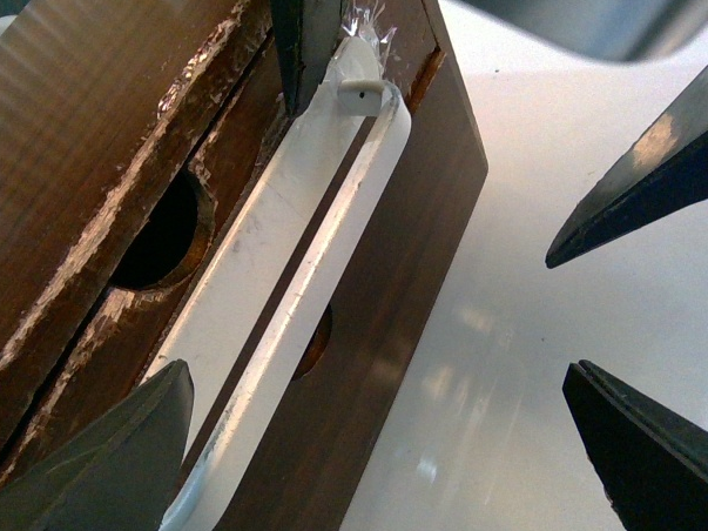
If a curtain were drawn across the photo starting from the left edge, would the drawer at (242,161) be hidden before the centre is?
Yes
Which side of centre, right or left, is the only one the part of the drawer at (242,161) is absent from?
Right
